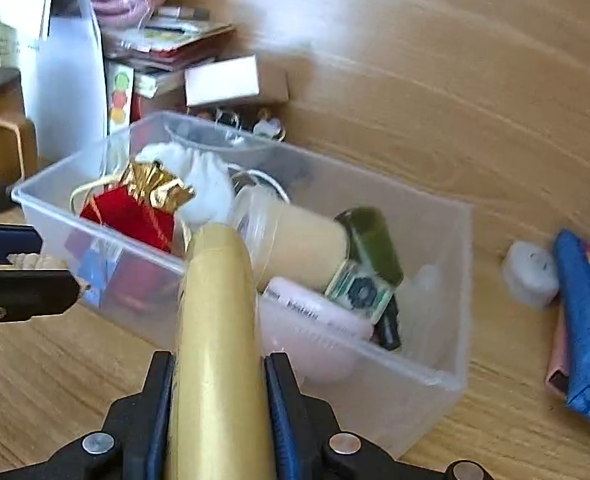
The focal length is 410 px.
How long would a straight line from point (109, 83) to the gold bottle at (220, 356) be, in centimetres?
31.2 cm
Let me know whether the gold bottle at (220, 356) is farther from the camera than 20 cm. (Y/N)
N
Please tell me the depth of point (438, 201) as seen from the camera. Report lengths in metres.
0.279 m
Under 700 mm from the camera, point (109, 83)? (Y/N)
Y
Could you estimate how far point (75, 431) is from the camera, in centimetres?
16.9 cm
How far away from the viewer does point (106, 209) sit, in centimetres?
23.2 cm
